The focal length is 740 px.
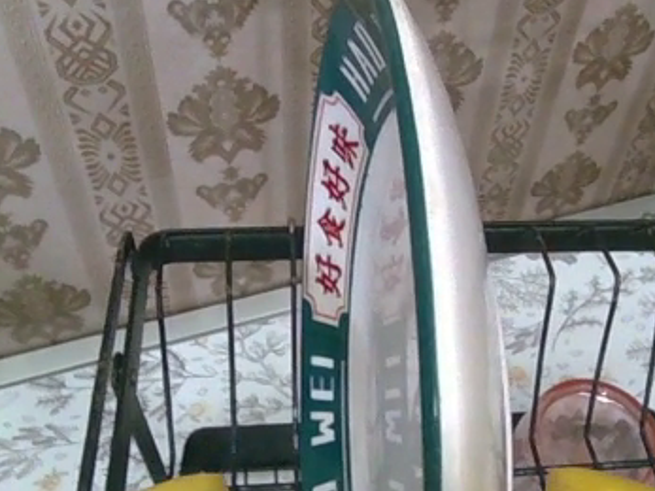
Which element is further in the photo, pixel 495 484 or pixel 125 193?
pixel 125 193

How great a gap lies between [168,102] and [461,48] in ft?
0.619

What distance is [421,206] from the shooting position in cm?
8.6

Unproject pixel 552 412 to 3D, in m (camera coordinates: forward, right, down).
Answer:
(0.326, 0.101, 0.075)

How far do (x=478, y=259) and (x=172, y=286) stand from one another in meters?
0.485

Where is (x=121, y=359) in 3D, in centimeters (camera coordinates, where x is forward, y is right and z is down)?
(24.8, -6.7, 3.7)

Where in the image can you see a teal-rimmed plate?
(403,397)

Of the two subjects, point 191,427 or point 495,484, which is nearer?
point 495,484

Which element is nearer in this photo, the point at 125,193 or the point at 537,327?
the point at 125,193

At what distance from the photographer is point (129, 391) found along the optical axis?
0.242 metres

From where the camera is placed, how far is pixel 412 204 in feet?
0.289

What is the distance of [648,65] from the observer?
541mm

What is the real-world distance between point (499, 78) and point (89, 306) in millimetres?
332

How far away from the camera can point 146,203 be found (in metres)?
0.485

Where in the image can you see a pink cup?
(591, 454)

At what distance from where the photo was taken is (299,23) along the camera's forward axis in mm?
422

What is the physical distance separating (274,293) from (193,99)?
19.3 cm

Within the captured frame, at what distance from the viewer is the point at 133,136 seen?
44.3cm

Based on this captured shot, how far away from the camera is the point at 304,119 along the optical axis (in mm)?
475
